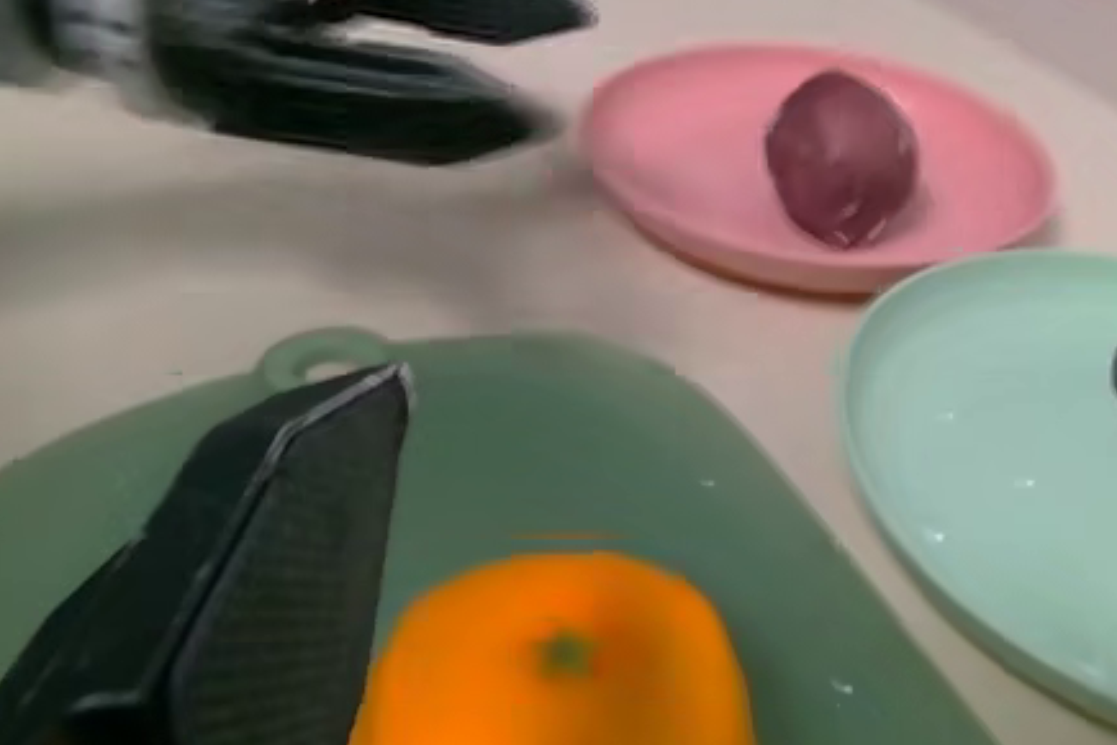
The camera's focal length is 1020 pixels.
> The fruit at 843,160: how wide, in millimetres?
59 mm
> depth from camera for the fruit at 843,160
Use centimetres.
37.2 cm
